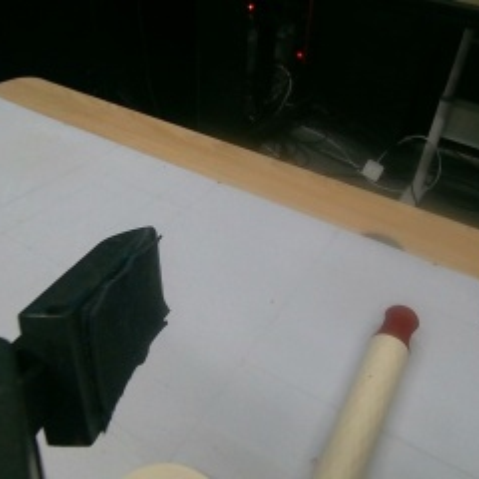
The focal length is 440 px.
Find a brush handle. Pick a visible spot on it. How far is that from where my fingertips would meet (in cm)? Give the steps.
Where the fingertips would meet: at (322, 264), depth ≈ 11.2 cm
Brush handle: at (344, 460), depth ≈ 19.7 cm
Forward = object depth - fingertip depth = 19.7 - 11.2 = 8.5 cm
Right of the fingertips ≈ 1.7 cm
Down from the fingertips ≈ 9.4 cm
Distance = √(forward² + right² + down²) = √(8.5² + 1.7² + 9.4²) = 12.8 cm
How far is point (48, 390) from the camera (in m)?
0.066
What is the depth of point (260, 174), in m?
0.450
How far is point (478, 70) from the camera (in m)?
1.408
